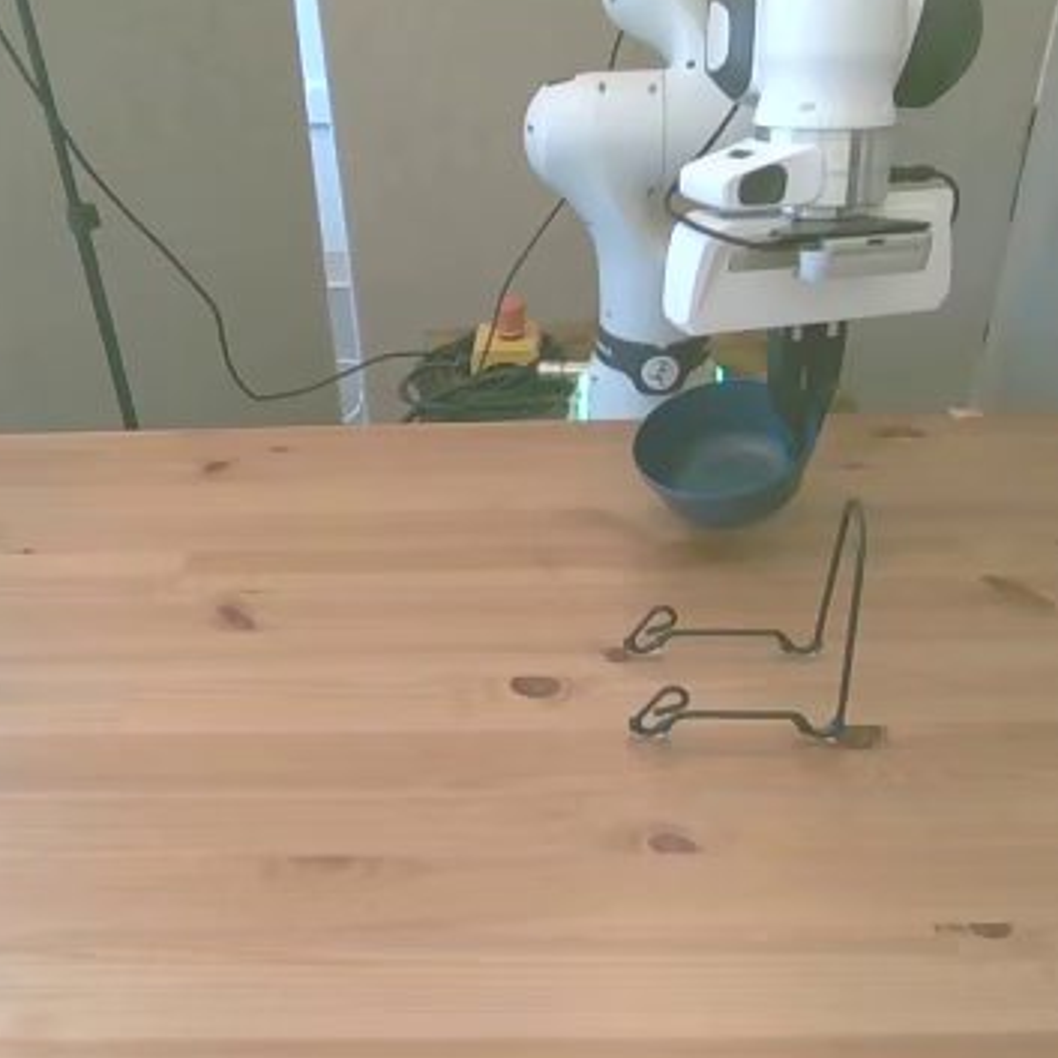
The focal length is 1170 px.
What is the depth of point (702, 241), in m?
0.72
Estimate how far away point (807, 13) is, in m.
0.68
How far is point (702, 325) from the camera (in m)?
0.75
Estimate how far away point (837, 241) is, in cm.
75.3
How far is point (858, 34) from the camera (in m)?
0.68
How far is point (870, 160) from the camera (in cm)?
70.6
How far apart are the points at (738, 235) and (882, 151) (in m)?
0.10
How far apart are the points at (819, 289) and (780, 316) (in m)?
0.03
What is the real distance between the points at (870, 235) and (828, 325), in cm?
6.2
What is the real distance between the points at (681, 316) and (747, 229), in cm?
6.6
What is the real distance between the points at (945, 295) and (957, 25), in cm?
17.2
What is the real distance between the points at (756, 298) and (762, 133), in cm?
10.1
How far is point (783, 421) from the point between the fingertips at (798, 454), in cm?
2.8
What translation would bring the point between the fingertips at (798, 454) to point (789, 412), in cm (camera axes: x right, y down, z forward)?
-1.3, -2.8, -2.4
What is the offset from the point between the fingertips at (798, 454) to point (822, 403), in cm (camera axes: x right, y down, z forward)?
1.0, -3.4, -2.4
